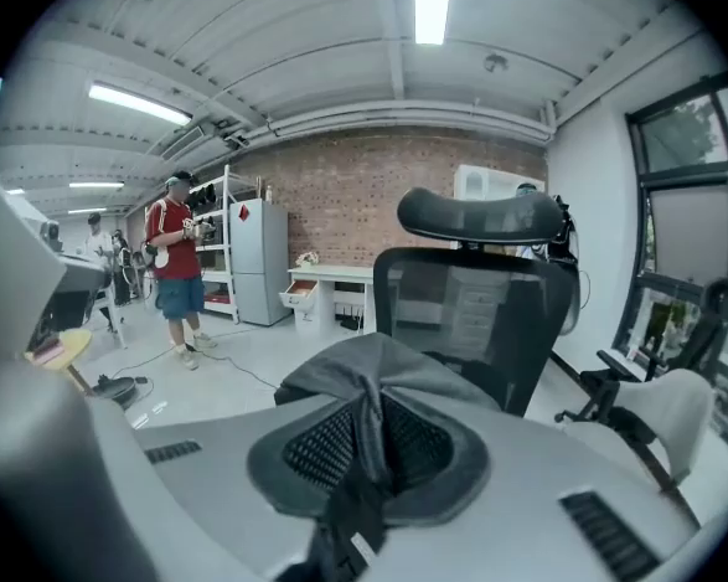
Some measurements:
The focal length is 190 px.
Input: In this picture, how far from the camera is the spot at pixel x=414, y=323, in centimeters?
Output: 49 centimeters
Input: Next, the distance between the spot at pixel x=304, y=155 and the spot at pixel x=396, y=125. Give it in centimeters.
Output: 121 centimeters
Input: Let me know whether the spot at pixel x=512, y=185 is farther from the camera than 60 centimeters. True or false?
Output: true
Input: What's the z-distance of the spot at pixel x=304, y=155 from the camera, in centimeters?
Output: 212 centimeters
